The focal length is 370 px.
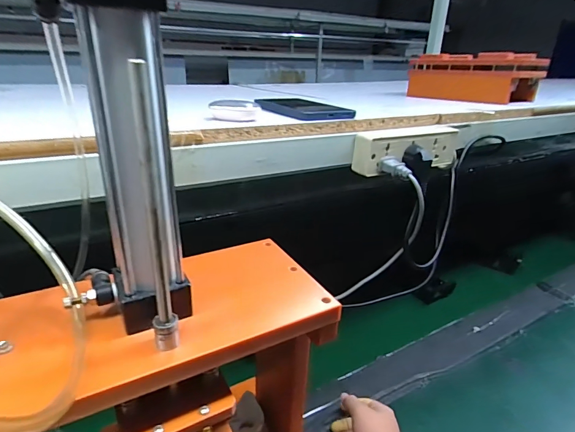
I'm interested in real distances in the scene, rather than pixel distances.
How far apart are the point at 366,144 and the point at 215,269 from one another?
0.25 meters

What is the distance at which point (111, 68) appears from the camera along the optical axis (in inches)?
7.49

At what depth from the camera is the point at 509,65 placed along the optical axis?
706mm

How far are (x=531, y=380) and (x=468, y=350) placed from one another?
12.7 cm

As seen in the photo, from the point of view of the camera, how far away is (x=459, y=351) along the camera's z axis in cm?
74.5

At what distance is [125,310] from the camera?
0.24m

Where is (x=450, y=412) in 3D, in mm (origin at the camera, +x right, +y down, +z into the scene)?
(274, 331, 620)

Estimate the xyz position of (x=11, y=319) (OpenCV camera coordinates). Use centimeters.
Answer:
(-19.0, 7.1, 25.4)

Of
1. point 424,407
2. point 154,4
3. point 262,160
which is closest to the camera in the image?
point 154,4

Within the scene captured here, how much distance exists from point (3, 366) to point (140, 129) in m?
0.17

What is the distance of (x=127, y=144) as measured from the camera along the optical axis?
207 millimetres

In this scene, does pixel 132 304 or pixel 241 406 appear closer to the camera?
pixel 132 304

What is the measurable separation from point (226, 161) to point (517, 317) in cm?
79.0

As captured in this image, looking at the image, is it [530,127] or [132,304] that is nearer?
[132,304]

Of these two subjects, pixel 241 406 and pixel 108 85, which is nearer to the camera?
pixel 108 85

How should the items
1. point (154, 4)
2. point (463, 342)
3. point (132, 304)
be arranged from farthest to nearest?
point (463, 342) → point (132, 304) → point (154, 4)

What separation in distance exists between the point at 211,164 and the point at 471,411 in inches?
23.34

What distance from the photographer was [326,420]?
0.58 meters

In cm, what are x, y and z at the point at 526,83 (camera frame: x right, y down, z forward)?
(48.0, -26.6, 73.8)

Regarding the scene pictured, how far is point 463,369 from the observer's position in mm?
699

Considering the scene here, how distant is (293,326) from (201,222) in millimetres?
1118

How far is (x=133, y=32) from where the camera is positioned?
0.621ft

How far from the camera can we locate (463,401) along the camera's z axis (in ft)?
2.09
